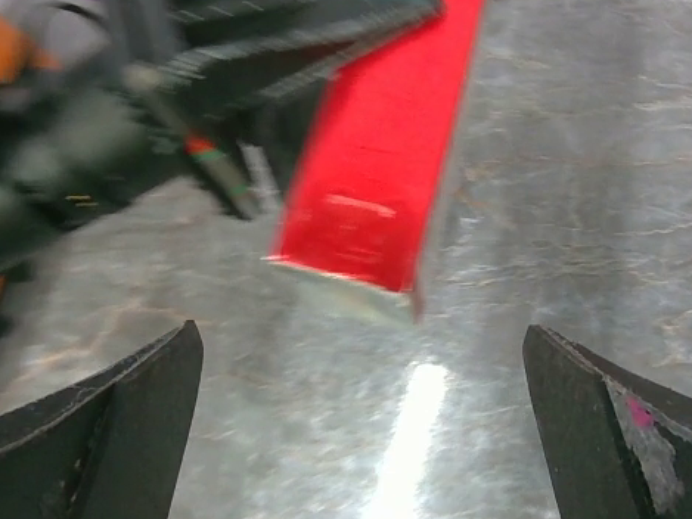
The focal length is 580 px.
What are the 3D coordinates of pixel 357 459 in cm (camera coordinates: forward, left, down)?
(30.3, -0.6, 10.6)

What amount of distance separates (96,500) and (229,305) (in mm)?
269

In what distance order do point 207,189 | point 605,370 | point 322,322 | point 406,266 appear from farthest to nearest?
point 322,322
point 207,189
point 406,266
point 605,370

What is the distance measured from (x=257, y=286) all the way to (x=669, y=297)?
22.6 cm

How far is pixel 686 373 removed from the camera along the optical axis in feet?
0.83

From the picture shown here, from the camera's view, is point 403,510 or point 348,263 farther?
point 403,510

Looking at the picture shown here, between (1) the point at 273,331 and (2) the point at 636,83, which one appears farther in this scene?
(1) the point at 273,331

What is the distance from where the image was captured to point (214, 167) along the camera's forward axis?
0.645 ft

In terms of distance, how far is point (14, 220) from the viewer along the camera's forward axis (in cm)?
21.3

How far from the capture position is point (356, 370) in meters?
0.32

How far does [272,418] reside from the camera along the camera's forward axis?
1.081ft

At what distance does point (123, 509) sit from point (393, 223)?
0.297 ft

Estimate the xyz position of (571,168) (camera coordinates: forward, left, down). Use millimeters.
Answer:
(297, -118, -47)

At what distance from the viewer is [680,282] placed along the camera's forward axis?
0.26 m

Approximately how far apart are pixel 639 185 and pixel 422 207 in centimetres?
18.1

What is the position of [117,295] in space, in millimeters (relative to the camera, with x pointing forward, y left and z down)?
(400, 156, 25)

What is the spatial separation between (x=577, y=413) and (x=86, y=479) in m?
0.09

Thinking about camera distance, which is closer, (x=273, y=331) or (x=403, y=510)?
(x=403, y=510)

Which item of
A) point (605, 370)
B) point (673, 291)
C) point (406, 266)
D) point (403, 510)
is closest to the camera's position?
point (605, 370)

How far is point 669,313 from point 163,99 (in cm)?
23.5

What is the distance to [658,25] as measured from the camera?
29.7cm

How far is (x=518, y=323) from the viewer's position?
11.34 inches

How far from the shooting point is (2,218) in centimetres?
21.1
